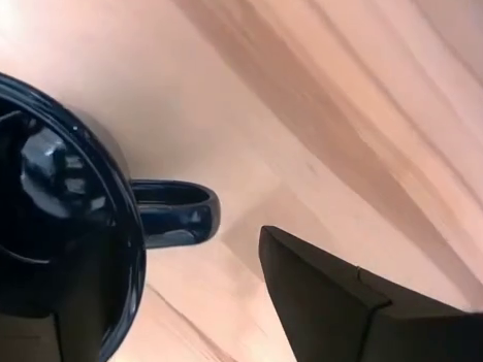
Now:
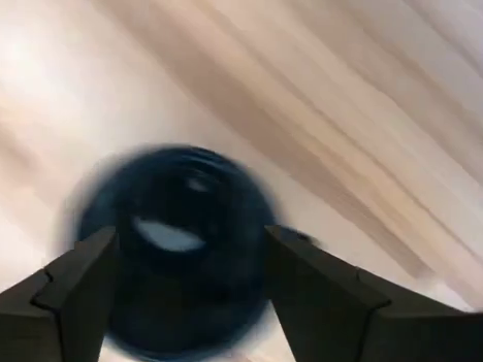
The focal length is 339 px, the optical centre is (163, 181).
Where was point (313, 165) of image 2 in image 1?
[389, 189]
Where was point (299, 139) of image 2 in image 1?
[379, 156]
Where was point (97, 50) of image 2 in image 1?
[126, 12]
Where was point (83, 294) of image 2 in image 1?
on the gripper
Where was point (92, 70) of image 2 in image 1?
[117, 42]
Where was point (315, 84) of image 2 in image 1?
[409, 86]
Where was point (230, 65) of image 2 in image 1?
[307, 51]
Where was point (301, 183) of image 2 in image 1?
[372, 209]
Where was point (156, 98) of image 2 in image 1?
[204, 89]
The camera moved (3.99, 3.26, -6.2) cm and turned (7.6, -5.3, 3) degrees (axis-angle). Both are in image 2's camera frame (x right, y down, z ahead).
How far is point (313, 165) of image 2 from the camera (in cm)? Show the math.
Same point in image 1: (389, 189)
Lens distortion: small
Without the rotation = (389, 189) rotated by (-7.6, 5.3, -3) degrees = (441, 223)
Disparity in x = 441 - 313 = 128 px
Pixels from centre = 441 - 163 = 278 px
Depth = (focal length × move right - pixels from centre × move ahead) / disparity = (339 × 3.99 - 278 × (-6.2)) / 128 = (1352.61 - (-1723.6)) / 128 = 3076.21 / 128 = 24.0 cm
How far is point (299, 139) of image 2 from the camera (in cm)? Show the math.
Same point in image 1: (379, 156)
Lens distortion: small
Without the rotation = (379, 156) rotated by (-7.6, 5.3, -3) degrees = (425, 188)
Disparity in x = 425 - 299 = 126 px
Pixels from centre = 425 - 163 = 262 px
Depth = (focal length × move right - pixels from centre × move ahead) / disparity = (339 × 3.99 - 262 × (-6.2)) / 126 = (1352.61 - (-1624.4)) / 126 = 2977.01 / 126 = 23.6 cm
